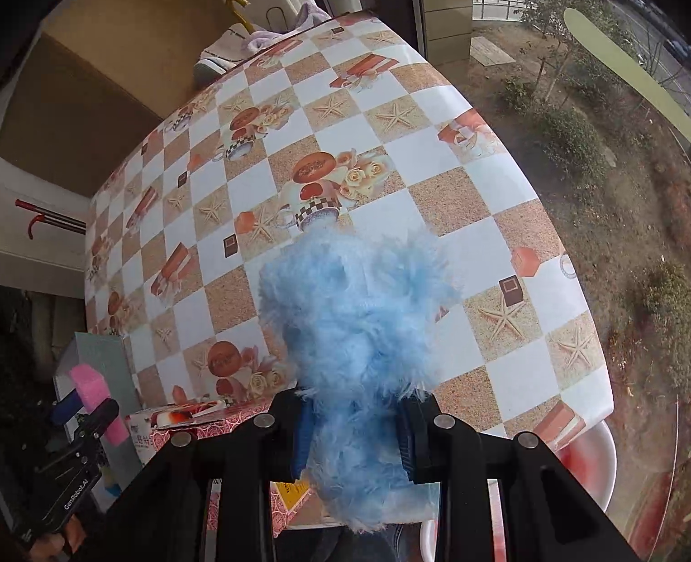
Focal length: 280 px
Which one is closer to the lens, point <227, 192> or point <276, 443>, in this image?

point <276, 443>

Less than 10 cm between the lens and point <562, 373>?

No

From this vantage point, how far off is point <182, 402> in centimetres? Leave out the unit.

30.0

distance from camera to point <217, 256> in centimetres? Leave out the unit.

31.7

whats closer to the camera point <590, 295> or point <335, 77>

point <335, 77>

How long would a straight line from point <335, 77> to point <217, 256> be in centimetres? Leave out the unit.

29.8

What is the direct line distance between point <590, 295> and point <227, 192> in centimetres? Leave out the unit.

107.1

